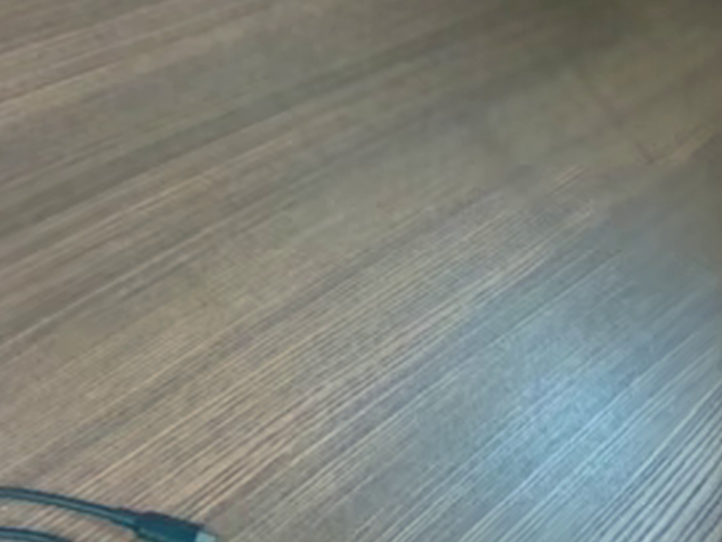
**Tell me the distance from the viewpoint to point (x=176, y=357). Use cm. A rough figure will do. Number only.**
40

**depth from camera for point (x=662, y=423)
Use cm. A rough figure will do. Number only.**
46

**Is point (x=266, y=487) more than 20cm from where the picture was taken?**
Yes.

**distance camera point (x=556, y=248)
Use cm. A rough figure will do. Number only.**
50

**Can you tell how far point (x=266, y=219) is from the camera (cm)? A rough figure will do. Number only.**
45

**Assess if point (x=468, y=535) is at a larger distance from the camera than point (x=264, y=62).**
No.

